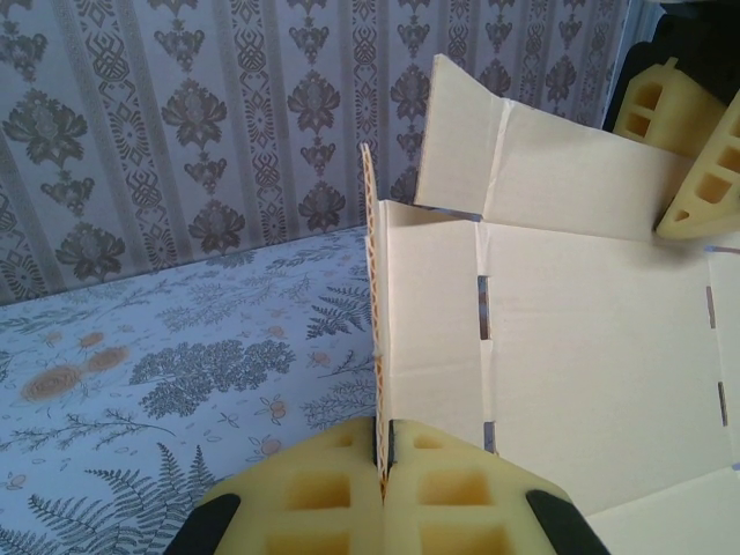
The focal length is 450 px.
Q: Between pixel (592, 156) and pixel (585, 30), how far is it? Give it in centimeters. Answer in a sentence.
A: A string stretched from pixel (585, 30) to pixel (592, 156) would measure 69.1 centimetres.
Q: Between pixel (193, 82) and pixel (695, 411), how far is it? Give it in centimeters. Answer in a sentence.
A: A string stretched from pixel (695, 411) to pixel (193, 82) would measure 52.0 centimetres.
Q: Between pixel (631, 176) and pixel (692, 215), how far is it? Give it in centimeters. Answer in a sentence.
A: A string stretched from pixel (692, 215) to pixel (631, 176) would measure 2.8 centimetres.
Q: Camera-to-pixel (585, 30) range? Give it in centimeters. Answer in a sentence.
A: In this image, the depth of pixel (585, 30) is roughly 70.3 centimetres.
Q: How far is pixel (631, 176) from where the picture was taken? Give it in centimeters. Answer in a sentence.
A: In this image, the depth of pixel (631, 176) is roughly 17.6 centimetres.
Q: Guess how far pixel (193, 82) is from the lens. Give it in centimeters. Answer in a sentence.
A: Along the camera's viewing axis, pixel (193, 82) is 48.5 centimetres out.
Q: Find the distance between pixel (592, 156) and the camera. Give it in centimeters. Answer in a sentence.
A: Pixel (592, 156) is at a depth of 16.2 centimetres.
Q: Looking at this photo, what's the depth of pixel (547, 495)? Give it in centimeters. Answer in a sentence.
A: In this image, the depth of pixel (547, 495) is roughly 6.2 centimetres.
